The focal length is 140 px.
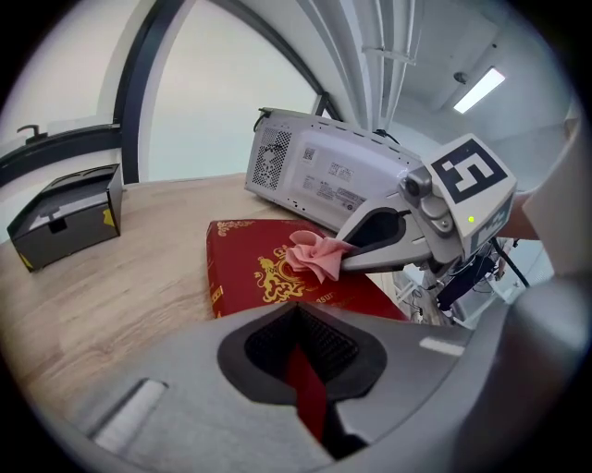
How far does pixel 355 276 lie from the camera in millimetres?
160

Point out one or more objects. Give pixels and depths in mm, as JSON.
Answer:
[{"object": "book", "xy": [242, 260], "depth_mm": 140}, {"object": "cloth", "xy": [314, 256], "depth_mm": 149}]

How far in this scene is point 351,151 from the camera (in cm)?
24.7

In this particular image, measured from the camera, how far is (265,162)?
13.62 inches

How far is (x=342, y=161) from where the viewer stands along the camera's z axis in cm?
25.4

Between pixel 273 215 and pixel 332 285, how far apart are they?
256mm

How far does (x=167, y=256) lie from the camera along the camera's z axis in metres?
0.15

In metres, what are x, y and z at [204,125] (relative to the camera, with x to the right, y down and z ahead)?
(-0.543, -0.657, 0.613)

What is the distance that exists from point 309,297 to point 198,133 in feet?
3.31

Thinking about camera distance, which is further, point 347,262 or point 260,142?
point 260,142

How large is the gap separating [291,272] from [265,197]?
0.30m

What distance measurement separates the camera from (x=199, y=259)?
0.17m

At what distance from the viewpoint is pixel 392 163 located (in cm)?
23.3

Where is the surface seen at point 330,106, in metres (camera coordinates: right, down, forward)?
(0.499, -1.851, 1.553)

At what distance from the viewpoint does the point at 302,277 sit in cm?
14.4

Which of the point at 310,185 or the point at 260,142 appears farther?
the point at 260,142

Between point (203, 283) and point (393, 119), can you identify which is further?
point (393, 119)
